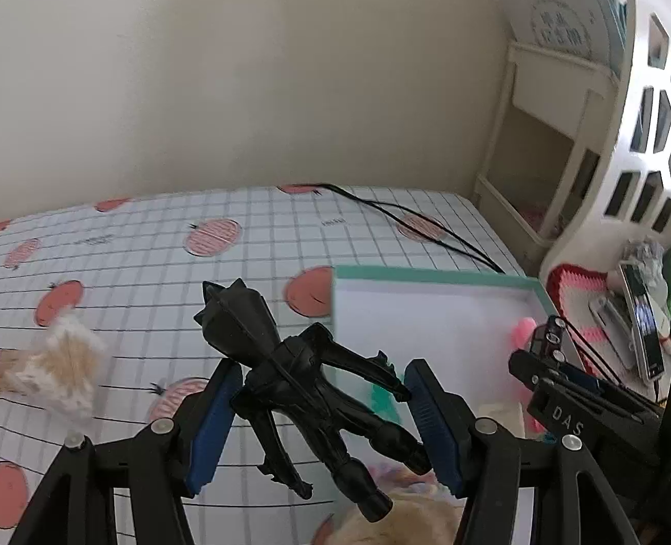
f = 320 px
Pixel (561, 256) — depth? No need to be exact. Answer: 31 centimeters from the camera.
What is the true 3D distance from pixel (557, 268) to pixel (199, 158)? No need to be exact. Answer: 55 centimeters
Roughly how much farther back than pixel (149, 334) is pixel (557, 268)? No need to be exact. Answer: That's about 8 centimeters.
Estimate depth: pixel (582, 349). No need to be exact. Answer: Somewhere near 27 centimeters.
quick q: pixel (199, 158) farther from cam than pixel (96, 354)? Return a boolean. Answer: true
I'd like the distance from the camera to pixel (467, 343). No need to be exact. Answer: It's roughly 26 centimeters from the lens.
